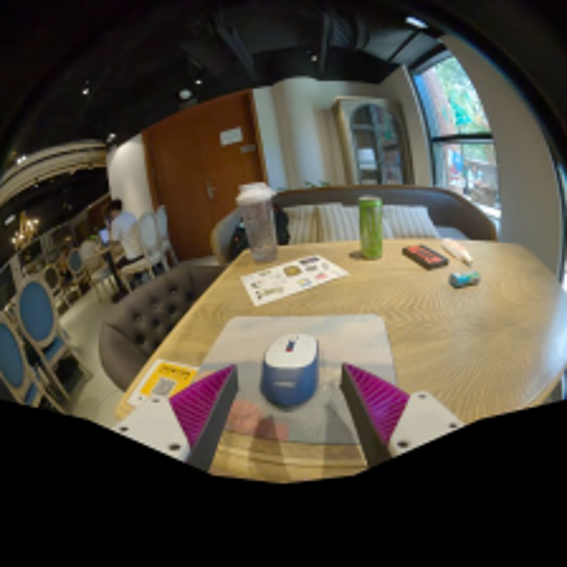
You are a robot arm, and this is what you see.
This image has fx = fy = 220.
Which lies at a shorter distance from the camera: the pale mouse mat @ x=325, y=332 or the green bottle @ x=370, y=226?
The pale mouse mat.
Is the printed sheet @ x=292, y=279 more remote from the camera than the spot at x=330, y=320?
Yep.
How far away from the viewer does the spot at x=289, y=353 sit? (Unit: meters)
Roughly 0.242m.
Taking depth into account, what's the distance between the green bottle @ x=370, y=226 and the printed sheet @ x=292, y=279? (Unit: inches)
Roughly 9.0in.
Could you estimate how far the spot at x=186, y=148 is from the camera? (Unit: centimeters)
Roughly 267.0cm.
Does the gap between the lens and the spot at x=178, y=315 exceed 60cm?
Yep.
